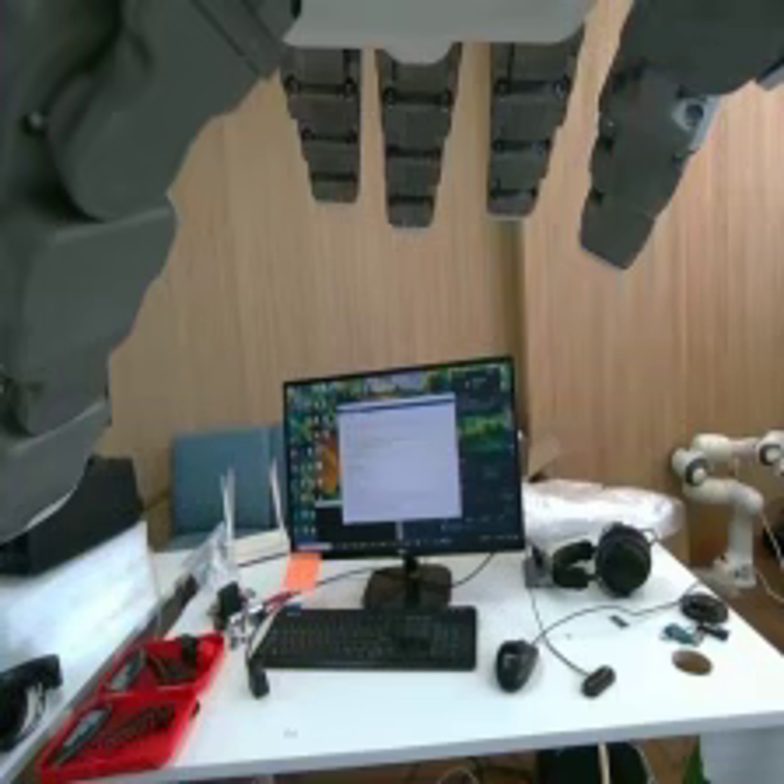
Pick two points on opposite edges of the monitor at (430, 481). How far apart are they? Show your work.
True size ≈ 53.8 cm
Endpoints: (289, 492), (520, 475)
Apparent size = √((520 - 289)² + (492 - 475)²) = 232 px
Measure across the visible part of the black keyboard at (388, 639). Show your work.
True size ≈ 43.5 cm
Endpoints: (264, 637), (474, 641)
Apparent size = √((474 - 264)² + (641 - 637)²) = 210 px
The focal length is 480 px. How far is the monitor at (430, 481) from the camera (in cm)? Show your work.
Depth = focal length × true size / apparent size = 480 × 53.8 / 232 = 111.3 cm
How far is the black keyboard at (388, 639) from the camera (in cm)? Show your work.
Depth = focal length × true size / apparent size = 480 × 43.5 / 210 = 99.4 cm
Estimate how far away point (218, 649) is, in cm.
96.9
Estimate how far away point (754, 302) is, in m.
2.68
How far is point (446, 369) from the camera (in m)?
1.09
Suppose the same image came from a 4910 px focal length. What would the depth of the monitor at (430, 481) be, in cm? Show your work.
Depth = focal length × true size / apparent size = 4910 × 53.8 / 232 = 1138.6 cm
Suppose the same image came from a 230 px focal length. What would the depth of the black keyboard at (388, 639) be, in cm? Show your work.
Depth = focal length × true size / apparent size = 230 × 43.5 / 210 = 47.6 cm
